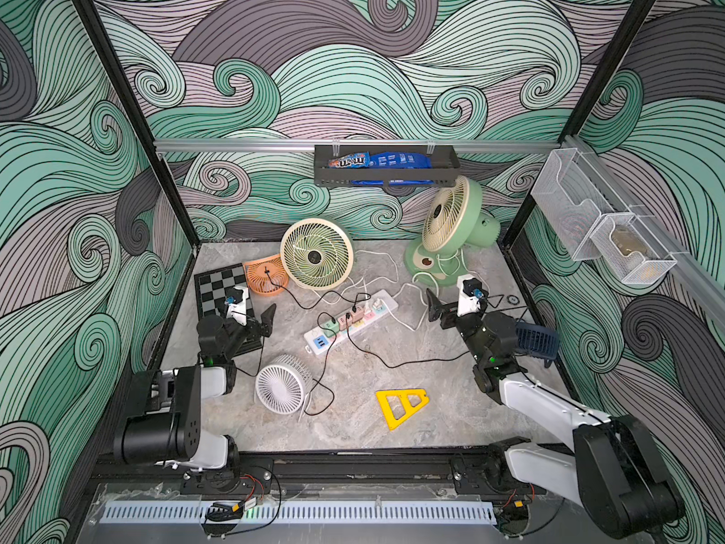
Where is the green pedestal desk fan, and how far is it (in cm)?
(454, 218), 88.5 cm
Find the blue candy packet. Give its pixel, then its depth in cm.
(386, 159), 93.4 cm
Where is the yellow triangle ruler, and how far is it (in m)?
(409, 410), 0.835 m
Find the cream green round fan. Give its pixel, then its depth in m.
(317, 254), 1.003 m
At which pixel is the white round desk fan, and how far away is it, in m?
(282, 387), 0.787 m
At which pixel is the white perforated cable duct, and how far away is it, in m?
(111, 511), 0.712 m
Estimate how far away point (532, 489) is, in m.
0.73
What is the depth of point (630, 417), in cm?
45.1
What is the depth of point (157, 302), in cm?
104.0
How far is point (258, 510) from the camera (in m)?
0.71
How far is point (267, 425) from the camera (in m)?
0.82
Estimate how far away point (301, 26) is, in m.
0.78
